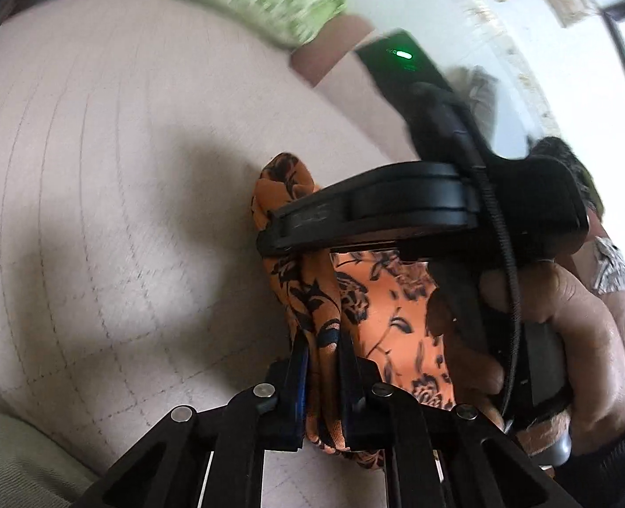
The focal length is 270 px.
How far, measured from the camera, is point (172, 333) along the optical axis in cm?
14.4

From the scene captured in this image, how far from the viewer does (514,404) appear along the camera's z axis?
3.01 inches

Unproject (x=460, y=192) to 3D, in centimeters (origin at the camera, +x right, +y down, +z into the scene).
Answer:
(4.4, -1.9, 7.3)

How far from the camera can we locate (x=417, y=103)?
0.278 feet

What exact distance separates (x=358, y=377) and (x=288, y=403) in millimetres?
24

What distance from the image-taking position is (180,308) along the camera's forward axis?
15.5cm

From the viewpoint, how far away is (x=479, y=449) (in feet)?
0.14

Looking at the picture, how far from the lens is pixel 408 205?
75mm

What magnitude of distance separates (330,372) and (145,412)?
107 mm

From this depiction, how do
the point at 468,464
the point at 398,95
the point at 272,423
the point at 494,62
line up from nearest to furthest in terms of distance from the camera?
the point at 468,464 → the point at 272,423 → the point at 398,95 → the point at 494,62

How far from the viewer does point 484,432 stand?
49 millimetres

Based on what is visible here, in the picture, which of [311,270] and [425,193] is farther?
[311,270]

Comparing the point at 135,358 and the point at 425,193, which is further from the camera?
the point at 135,358

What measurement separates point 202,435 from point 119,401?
8.9 centimetres

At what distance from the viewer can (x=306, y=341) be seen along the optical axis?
0.10 metres

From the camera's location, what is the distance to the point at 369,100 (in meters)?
0.53

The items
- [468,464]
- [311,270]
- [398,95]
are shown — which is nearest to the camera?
[468,464]

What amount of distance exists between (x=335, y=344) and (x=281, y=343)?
10.1 cm

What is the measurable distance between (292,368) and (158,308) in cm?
10.3

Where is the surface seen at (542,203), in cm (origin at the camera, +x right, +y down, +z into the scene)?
(7.0, -1.6, 6.1)

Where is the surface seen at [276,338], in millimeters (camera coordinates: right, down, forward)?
(-27, 61, 191)

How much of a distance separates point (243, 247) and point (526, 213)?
18.7 cm

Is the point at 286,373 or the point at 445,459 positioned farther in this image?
the point at 286,373
